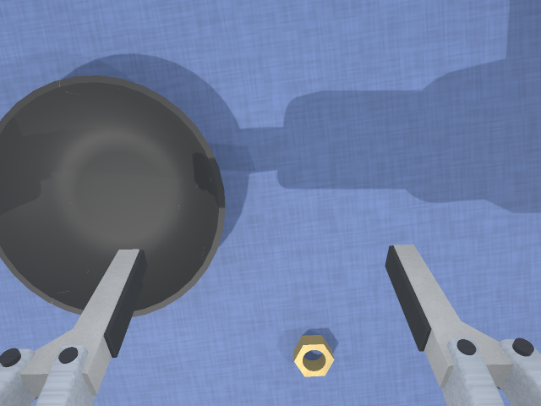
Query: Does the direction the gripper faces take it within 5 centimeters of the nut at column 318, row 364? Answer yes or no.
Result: No
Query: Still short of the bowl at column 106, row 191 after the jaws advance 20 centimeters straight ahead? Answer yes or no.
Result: No
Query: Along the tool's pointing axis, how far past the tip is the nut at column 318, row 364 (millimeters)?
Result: To be level with the nut at column 318, row 364, the gripper must still advance 22 millimeters.
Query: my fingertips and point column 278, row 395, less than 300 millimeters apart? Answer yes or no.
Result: Yes
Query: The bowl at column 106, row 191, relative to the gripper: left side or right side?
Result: To center on the bowl at column 106, row 191, the arm must translate left.
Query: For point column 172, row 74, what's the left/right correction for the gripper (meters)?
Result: To line the gripper up with point column 172, row 74, it needs to move 0.047 meters left.
